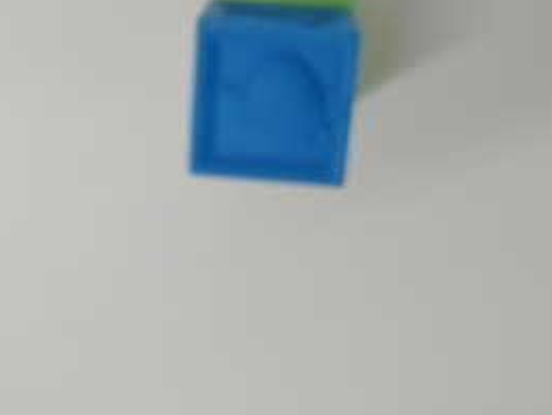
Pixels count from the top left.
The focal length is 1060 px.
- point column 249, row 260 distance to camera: 482 mm
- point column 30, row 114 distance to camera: 464 mm
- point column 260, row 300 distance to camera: 488 mm
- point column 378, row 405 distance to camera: 503 mm
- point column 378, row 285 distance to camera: 486 mm
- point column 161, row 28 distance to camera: 453 mm
